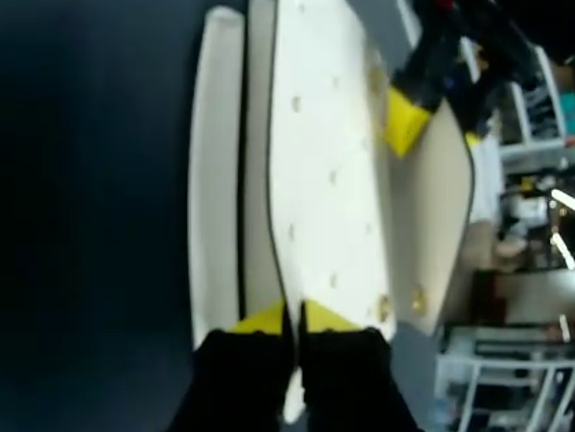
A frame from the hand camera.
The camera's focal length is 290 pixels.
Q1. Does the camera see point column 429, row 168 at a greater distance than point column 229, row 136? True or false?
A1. True.

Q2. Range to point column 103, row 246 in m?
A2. Approximately 0.102 metres.

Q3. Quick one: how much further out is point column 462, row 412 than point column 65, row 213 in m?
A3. Approximately 2.498 metres.

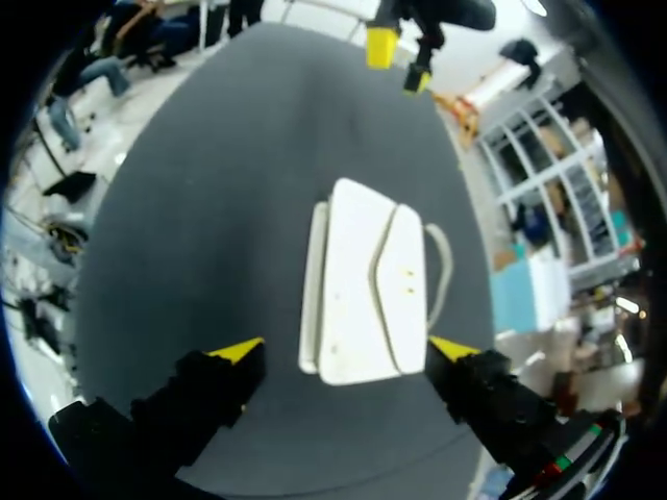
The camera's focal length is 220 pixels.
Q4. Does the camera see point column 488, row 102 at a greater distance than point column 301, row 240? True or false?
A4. True.

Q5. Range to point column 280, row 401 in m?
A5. Approximately 0.192 metres.

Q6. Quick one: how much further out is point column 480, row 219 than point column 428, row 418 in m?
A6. Approximately 1.754 metres.

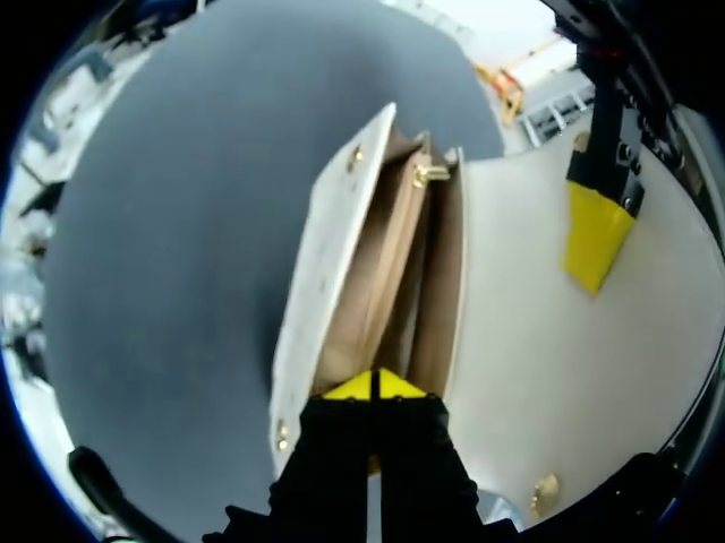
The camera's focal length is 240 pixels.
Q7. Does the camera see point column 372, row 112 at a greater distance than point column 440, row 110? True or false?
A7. False.

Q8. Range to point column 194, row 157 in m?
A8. Approximately 0.152 metres.

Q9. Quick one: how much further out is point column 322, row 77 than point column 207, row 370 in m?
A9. Approximately 0.072 metres.

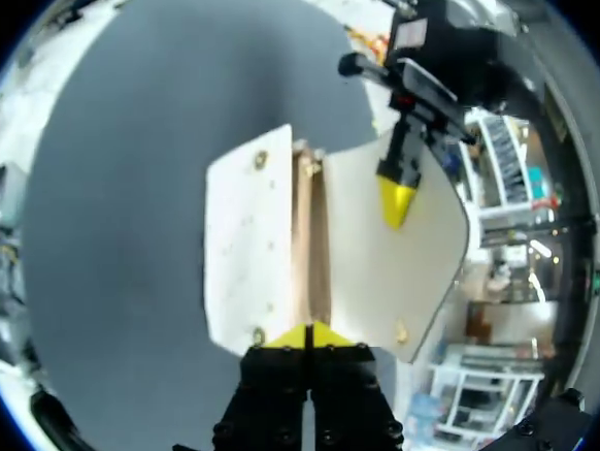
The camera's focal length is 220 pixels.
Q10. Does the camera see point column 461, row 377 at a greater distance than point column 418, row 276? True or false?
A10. True.

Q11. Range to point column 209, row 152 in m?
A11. Approximately 0.261 metres.

